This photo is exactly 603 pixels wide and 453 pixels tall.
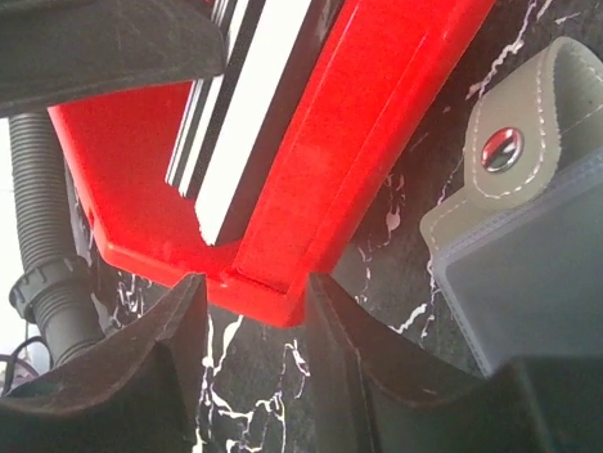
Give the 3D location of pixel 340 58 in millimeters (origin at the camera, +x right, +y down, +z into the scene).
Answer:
(8, -37, 122)

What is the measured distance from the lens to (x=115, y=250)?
16.3 centimetres

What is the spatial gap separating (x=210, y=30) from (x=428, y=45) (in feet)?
0.179

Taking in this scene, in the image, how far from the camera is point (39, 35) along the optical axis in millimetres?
125

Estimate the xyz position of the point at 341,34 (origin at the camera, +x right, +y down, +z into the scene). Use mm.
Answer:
(8, -41, 119)

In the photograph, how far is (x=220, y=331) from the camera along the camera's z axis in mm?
287

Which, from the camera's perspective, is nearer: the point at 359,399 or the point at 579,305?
the point at 359,399

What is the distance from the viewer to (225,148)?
0.489ft

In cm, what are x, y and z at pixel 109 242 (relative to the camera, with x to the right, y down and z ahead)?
(-5.7, 0.5, 16.3)

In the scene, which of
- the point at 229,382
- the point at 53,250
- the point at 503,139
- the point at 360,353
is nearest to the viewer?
the point at 360,353

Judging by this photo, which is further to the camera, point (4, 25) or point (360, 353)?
point (4, 25)

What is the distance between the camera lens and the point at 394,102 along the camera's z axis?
12.6 centimetres

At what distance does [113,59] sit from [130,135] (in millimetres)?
75

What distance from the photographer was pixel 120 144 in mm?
200

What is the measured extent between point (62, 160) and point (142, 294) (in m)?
0.192

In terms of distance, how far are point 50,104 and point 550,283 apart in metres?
0.131

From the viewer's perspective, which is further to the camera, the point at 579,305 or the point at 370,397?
the point at 579,305

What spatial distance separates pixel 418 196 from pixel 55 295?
13.58 inches

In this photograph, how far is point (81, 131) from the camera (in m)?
0.197

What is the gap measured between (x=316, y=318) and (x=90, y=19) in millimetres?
86

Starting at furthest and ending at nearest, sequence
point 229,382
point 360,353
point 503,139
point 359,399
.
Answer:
point 229,382
point 503,139
point 360,353
point 359,399

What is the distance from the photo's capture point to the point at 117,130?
0.205 meters

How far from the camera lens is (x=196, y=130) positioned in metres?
0.158
